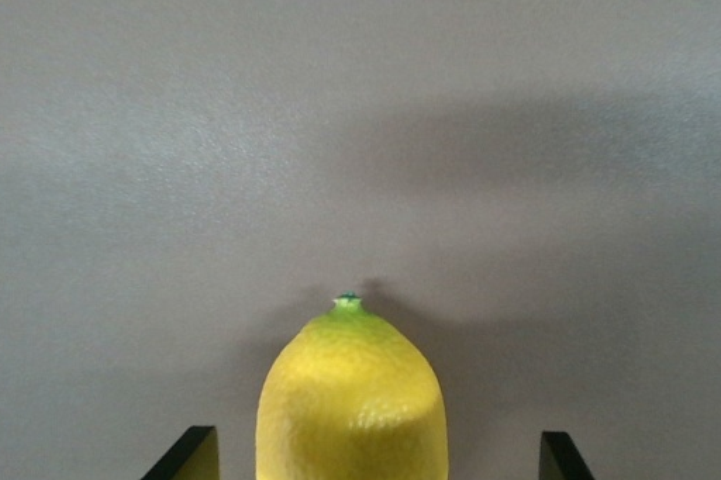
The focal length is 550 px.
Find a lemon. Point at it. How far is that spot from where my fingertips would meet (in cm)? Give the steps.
Where the fingertips would meet: at (379, 457), depth ~ 16.4 cm
Lemon: at (351, 424), depth ~ 15.4 cm
Forward = object depth - fingertip depth = 15.4 - 16.4 = -1.0 cm
Right of the fingertips ~ -0.7 cm
Down from the fingertips ~ -1.3 cm
Straight-line distance = sqrt(forward**2 + right**2 + down**2) = sqrt((-1.0)**2 + (-0.7)**2 + (-1.3)**2) = 1.8 cm
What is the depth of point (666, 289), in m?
0.206
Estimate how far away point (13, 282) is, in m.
0.197
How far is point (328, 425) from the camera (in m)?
0.153
